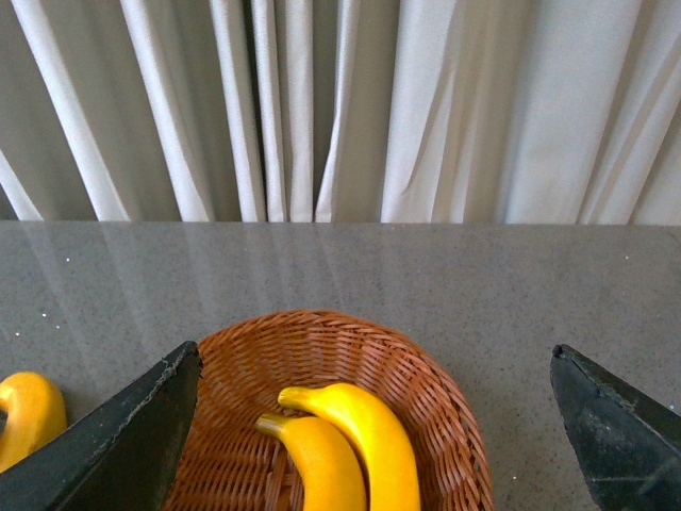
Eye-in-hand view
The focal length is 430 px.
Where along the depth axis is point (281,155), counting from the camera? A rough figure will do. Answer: 587 mm
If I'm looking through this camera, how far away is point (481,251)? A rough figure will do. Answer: 571 mm
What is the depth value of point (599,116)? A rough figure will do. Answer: 509 mm
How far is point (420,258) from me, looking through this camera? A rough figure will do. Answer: 560 mm
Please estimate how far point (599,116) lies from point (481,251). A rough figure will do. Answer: 214 mm
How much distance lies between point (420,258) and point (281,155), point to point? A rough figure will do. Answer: 237 mm
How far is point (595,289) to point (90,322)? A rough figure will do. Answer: 578 mm
